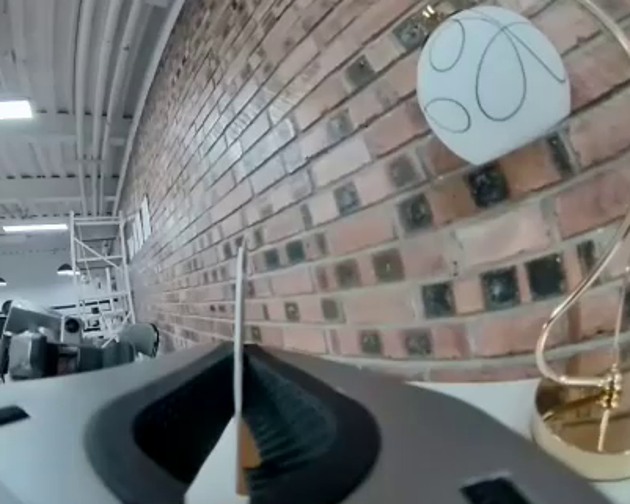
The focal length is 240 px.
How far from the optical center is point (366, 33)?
1.007 feet

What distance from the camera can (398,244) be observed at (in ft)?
1.174

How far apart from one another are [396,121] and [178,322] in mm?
1223

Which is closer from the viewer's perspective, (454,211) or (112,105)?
(454,211)

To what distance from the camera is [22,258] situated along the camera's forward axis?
2226mm

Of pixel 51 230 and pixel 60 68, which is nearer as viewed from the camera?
pixel 60 68

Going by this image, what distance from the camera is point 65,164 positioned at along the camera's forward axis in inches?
73.94

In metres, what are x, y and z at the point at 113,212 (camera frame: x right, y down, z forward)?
(-3.307, -0.588, 2.960)

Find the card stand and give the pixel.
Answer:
(241,324)

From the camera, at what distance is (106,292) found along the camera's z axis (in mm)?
2045

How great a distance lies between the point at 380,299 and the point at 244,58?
662 millimetres

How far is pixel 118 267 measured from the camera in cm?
201.4

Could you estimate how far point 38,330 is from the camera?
12.7 cm

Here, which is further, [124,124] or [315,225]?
[124,124]

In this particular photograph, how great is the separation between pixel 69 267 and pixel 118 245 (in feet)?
7.414

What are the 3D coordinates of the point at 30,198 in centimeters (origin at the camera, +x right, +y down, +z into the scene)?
(-394.5, -63.7, 172.8)

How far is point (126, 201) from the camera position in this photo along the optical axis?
75.99 inches

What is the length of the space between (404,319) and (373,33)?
17.63 inches
